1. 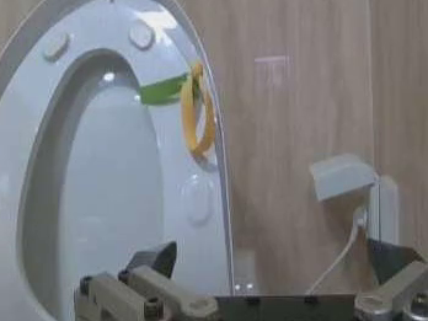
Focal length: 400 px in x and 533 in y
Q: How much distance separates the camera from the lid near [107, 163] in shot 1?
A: Estimated at 25.1 in.
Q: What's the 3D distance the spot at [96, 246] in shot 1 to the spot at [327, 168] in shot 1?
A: Best guess: 16.9 in.
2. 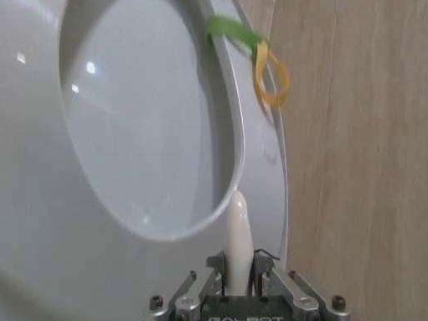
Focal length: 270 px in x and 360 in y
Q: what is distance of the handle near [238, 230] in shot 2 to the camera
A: Looks like 7.5 in.
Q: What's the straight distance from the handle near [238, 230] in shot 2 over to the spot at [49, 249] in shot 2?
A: Around 5.5 in, point to point.
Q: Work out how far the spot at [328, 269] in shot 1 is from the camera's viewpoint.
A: The depth is 33.9 in.
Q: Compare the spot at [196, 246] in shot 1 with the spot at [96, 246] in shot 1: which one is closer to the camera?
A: The spot at [196, 246] in shot 1, it seems.
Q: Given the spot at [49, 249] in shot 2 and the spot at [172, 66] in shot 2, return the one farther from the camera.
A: My answer is the spot at [172, 66] in shot 2.
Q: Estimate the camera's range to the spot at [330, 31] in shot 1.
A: That's 33.2 in.
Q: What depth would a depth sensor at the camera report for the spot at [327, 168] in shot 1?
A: The spot at [327, 168] in shot 1 sits about 30.2 in away.
